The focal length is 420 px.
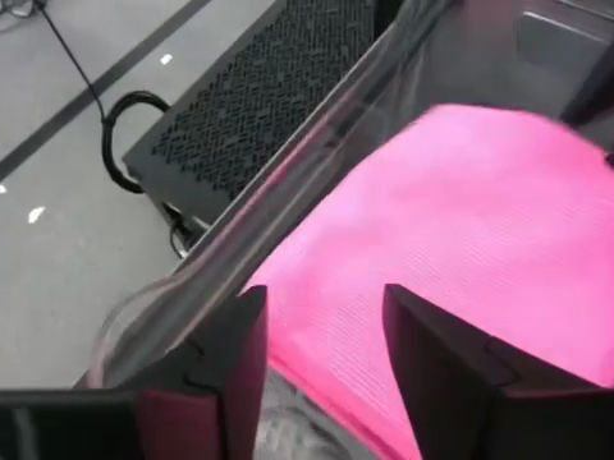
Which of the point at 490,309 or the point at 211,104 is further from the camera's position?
the point at 211,104

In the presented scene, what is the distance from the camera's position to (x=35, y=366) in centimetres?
102.9

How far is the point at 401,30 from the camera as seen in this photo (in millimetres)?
293

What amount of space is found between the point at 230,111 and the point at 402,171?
526 millimetres

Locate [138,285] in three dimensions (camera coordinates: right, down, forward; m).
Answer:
(-0.461, 0.153, 1.113)

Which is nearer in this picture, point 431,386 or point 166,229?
point 431,386

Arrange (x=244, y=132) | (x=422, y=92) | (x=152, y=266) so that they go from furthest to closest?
(x=152, y=266) → (x=244, y=132) → (x=422, y=92)

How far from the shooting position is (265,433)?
0.193 metres

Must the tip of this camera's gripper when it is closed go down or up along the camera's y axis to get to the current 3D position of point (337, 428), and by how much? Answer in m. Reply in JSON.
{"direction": "down", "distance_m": 0.067}

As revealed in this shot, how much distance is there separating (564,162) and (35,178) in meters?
1.480

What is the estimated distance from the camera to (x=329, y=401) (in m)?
0.161

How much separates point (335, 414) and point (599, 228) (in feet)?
0.443

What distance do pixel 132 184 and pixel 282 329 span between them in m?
1.099

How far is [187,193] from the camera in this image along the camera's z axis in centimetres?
60.5

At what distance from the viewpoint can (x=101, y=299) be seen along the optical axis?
110.0cm

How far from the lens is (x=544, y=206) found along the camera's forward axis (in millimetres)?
186

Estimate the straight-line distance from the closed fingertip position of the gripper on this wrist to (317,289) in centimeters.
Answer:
6.9

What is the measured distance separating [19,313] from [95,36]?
109.1 centimetres

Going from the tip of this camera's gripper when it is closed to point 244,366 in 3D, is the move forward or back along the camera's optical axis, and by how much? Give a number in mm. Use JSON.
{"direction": "back", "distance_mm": 37}

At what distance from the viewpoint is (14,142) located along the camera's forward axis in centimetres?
135.1

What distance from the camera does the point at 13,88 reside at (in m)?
1.457

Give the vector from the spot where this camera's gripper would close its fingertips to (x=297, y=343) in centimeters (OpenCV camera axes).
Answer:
(-1.0, 2.6, 5.9)

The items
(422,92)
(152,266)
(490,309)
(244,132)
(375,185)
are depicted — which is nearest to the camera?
(490,309)

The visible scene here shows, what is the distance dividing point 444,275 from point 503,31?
0.823ft

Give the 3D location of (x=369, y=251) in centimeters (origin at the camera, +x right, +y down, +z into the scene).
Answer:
(2.7, 0.9, 18.2)

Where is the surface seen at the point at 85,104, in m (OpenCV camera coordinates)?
(-0.780, -0.442, 1.418)

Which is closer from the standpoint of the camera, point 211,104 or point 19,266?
point 211,104
